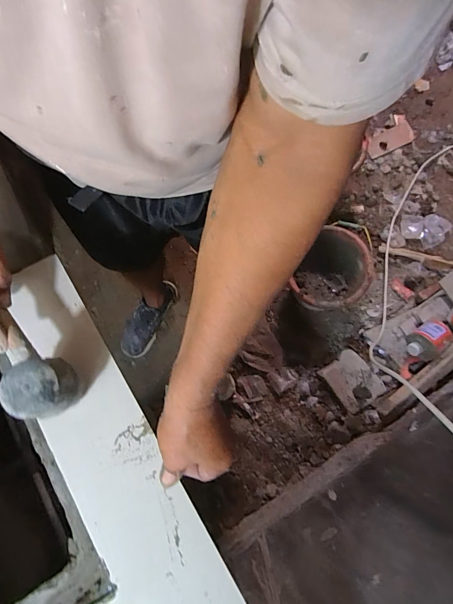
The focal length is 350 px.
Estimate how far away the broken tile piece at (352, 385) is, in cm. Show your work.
Edges: (342, 351), (378, 398)
Actual size ≈ 19.6 cm
Size in the image = √((378 - 342)² + (398 - 351)²) = 59 px
Depth = focal length × actual size / size in the image = 350 × 19.6 / 59 = 116.3 cm
